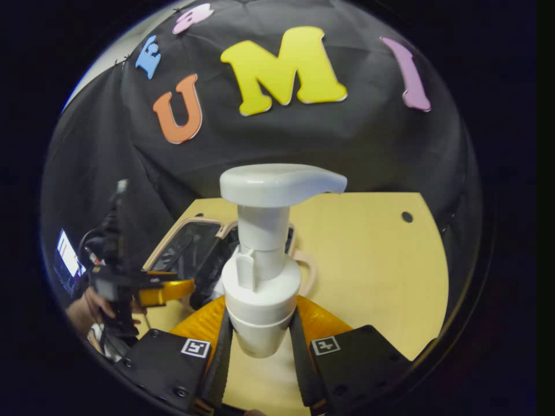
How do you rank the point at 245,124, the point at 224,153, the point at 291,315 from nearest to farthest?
1. the point at 291,315
2. the point at 245,124
3. the point at 224,153

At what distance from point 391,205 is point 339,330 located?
61.4 centimetres

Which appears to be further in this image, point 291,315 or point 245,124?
point 245,124

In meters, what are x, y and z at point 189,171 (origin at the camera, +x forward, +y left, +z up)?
(0.755, 0.401, 0.195)

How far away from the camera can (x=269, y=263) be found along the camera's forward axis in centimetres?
8.5

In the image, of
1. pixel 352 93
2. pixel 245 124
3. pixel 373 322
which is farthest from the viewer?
pixel 245 124

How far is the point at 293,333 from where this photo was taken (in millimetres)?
87

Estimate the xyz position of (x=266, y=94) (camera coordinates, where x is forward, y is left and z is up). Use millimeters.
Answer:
(486, 26, 418)

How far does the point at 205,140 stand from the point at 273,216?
0.73 metres

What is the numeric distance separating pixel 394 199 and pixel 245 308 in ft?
2.23

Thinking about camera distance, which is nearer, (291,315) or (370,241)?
(291,315)

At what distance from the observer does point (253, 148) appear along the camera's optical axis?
2.095 ft

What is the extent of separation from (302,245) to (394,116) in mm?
544

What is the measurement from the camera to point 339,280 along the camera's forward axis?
1.325 ft

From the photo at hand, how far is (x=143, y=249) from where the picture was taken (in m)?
0.78

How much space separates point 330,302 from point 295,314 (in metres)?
0.33

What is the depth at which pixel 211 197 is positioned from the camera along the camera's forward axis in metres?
0.86

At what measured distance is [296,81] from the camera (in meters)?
0.42

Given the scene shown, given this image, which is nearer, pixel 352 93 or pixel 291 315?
pixel 291 315

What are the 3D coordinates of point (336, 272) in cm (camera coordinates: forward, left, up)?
(42.5, -15.3, -18.5)

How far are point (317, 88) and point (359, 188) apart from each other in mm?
435

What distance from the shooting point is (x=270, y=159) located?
656 mm

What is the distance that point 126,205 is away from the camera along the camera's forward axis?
2.018 feet
